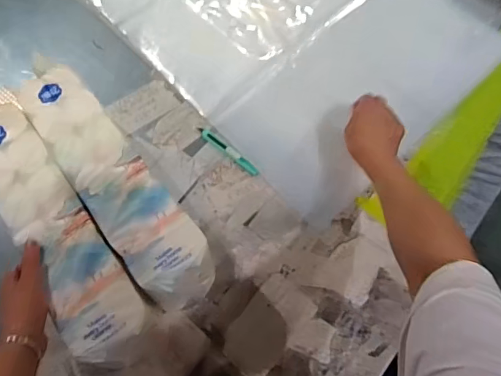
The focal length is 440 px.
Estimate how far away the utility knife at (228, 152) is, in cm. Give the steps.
Opposite edges: (199, 128), (257, 175)
True size across the view ≈ 12.1 cm
Size in pixels = √((257 - 199)² + (175 - 128)²) = 75 px
Depth = focal length × true size / size in pixels = 440 × 12.1 / 75 = 71.0 cm
